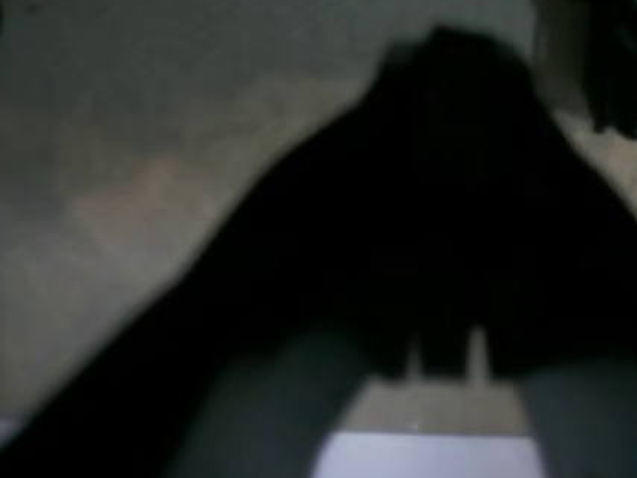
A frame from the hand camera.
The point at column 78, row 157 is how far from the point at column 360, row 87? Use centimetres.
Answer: Straight line: 30.9 centimetres.
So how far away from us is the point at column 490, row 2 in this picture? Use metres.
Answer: That's 0.663 metres.
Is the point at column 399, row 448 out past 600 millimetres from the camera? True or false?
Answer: true
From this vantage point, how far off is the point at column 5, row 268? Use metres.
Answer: The depth is 1.009 metres.
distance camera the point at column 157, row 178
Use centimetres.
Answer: Looks like 86.8 centimetres.
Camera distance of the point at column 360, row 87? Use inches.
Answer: Roughly 29.4 inches.
